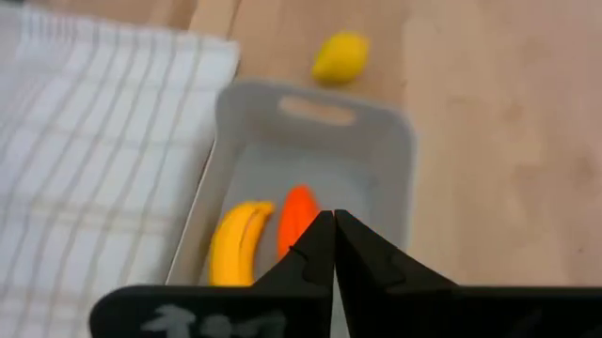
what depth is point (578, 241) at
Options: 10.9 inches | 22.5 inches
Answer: 10.9 inches
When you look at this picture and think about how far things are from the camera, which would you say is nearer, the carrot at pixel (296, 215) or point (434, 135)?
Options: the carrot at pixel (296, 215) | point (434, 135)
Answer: the carrot at pixel (296, 215)
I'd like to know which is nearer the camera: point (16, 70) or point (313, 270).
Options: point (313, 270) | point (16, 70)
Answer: point (313, 270)
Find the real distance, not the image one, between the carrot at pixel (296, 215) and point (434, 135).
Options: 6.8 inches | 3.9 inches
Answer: 6.8 inches
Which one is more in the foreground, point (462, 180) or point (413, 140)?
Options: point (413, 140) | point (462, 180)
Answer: point (413, 140)
